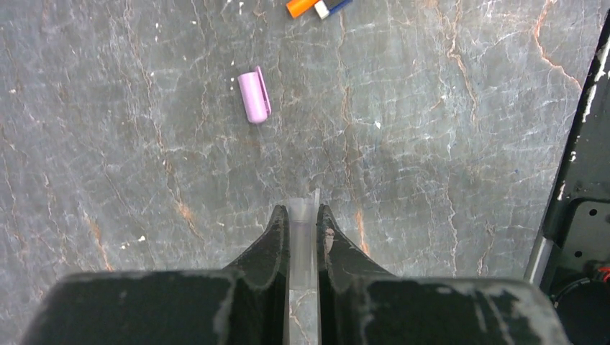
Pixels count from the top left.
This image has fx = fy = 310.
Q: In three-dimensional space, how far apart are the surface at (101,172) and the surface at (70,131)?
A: 0.047 m
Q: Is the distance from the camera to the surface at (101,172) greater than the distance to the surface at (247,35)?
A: yes
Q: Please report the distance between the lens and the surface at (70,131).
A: 0.290 m
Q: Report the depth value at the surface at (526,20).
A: 0.242 m
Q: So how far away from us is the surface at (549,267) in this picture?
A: 0.288 m
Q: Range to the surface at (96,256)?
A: 0.321 m
